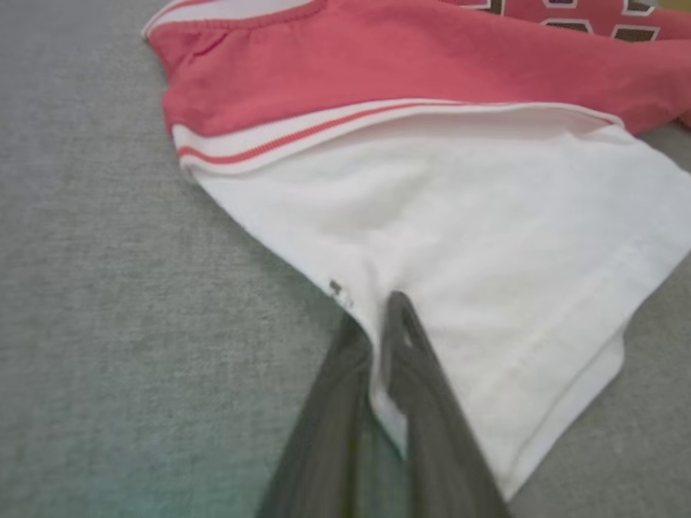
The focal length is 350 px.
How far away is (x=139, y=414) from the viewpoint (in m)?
0.075

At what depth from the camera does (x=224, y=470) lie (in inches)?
2.83

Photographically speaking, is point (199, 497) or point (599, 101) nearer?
point (199, 497)

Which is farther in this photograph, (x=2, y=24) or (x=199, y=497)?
(x=2, y=24)

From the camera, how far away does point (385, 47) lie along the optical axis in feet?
0.503

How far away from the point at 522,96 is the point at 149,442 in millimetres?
172

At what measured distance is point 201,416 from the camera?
0.252ft

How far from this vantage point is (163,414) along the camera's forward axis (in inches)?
2.99

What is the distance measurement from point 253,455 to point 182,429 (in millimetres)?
16

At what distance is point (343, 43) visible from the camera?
0.156 metres

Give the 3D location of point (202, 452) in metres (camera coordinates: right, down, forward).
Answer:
(-0.029, 0.040, 0.073)

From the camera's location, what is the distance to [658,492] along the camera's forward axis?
78mm

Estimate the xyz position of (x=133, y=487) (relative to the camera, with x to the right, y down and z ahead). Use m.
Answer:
(-0.041, 0.044, 0.067)

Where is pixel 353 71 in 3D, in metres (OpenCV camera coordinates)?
(0.004, -0.076, 0.146)

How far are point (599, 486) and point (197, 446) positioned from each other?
3.81 inches

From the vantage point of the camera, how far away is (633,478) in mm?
80

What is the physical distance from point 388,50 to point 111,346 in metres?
0.147

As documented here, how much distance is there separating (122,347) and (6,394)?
0.071 feet

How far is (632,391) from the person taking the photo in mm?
93
